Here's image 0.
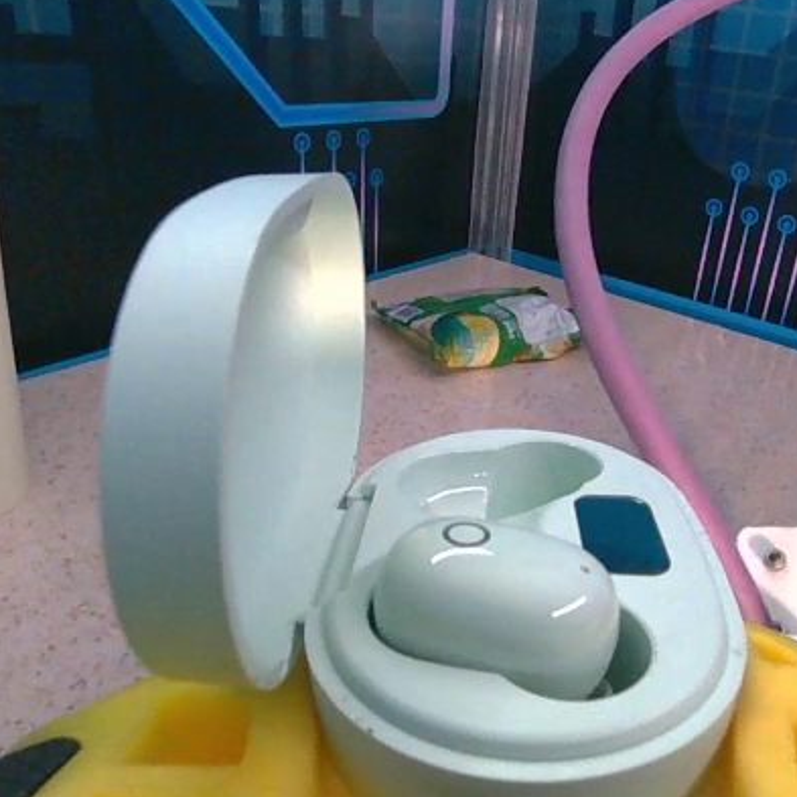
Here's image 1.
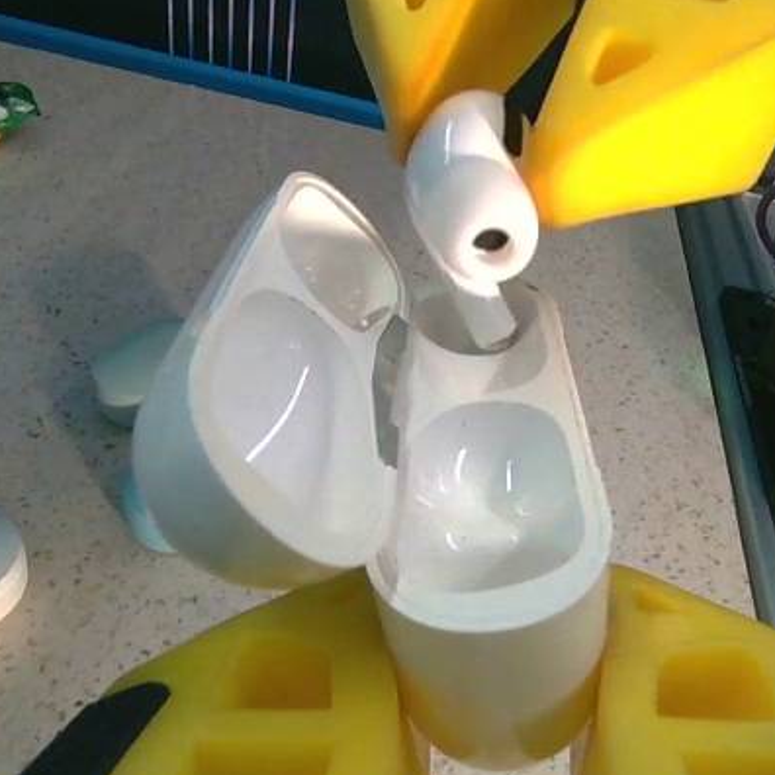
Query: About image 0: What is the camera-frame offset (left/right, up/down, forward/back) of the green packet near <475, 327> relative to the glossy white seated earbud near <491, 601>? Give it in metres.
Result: left 0.03, up 0.05 and forward 0.53
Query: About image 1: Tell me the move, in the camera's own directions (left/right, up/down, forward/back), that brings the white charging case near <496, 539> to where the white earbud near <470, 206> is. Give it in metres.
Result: left 0.00, up 0.03 and forward 0.01
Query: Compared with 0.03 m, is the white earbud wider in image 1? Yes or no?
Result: no
